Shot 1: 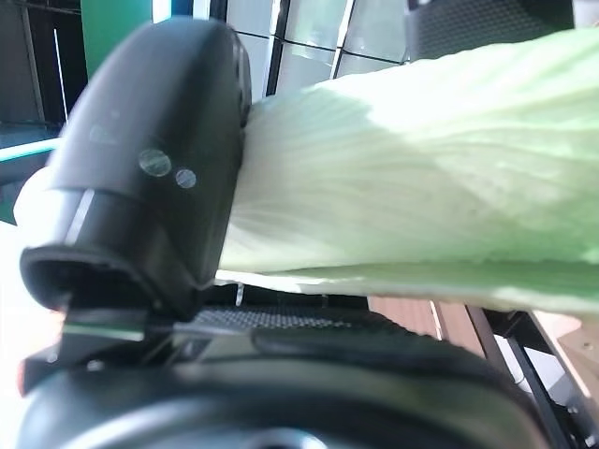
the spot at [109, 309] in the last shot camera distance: 5.3 cm.
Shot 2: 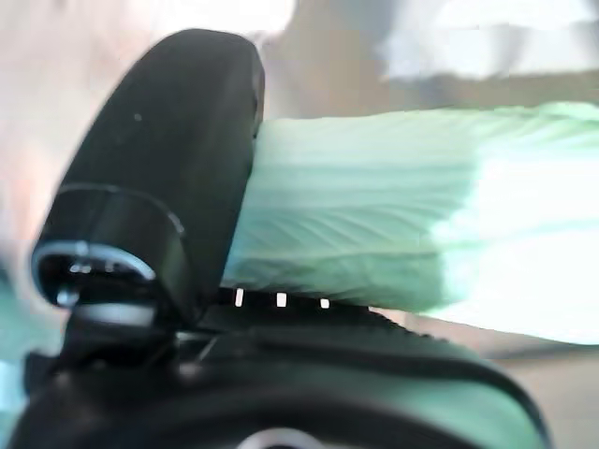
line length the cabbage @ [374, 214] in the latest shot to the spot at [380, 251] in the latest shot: 1.1 cm.
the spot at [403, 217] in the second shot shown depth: 8.2 cm.
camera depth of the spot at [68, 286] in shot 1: 5.2 cm.
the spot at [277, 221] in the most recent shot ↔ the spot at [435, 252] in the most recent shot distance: 4.6 cm.
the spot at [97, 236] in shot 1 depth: 4.5 cm.
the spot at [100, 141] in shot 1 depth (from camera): 5.2 cm.
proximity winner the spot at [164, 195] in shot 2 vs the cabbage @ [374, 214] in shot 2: The spot at [164, 195] in shot 2.
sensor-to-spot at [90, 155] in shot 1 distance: 5.1 cm.
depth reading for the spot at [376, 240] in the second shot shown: 8.1 cm.
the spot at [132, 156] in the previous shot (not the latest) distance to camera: 5.0 cm.
